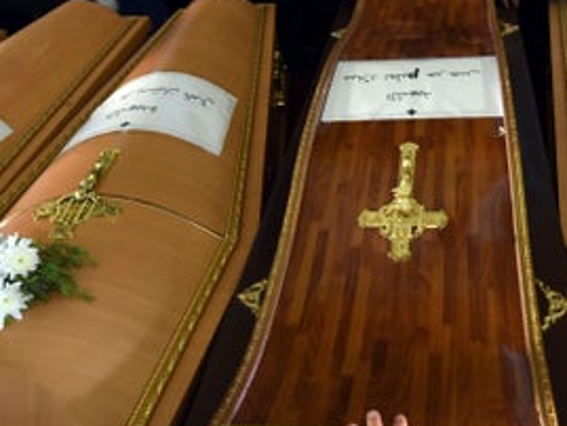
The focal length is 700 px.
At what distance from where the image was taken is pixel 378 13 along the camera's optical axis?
2.79 metres

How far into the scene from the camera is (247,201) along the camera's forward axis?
7.13 feet

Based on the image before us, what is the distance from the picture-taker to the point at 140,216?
6.36 ft

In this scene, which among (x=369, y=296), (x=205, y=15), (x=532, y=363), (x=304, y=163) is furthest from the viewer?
(x=205, y=15)

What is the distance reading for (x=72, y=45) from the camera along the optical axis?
2995 millimetres

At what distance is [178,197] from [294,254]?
420 millimetres

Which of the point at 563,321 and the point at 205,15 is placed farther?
the point at 205,15

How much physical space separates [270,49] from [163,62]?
0.46 metres

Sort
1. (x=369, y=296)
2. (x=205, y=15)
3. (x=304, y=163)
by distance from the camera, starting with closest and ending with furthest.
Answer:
(x=369, y=296) < (x=304, y=163) < (x=205, y=15)

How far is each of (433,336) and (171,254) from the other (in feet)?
2.38

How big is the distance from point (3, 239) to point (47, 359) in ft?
1.00

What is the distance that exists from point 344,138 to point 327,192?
26 cm

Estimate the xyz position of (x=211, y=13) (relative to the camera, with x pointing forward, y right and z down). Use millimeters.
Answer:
(2988, -291, -849)

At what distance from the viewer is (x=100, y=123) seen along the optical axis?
2.35m

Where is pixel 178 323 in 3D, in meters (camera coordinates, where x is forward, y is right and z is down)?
(1.74, -0.22, 0.24)

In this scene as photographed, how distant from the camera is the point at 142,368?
163cm

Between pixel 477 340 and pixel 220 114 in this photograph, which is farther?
pixel 220 114

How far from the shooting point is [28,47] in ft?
9.56

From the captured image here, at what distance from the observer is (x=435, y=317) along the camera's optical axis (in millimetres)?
1536

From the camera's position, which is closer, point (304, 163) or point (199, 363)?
point (199, 363)

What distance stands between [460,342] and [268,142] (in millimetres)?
1281

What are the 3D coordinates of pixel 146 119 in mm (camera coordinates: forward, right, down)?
(2279, -407, -303)

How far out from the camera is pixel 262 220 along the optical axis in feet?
6.53
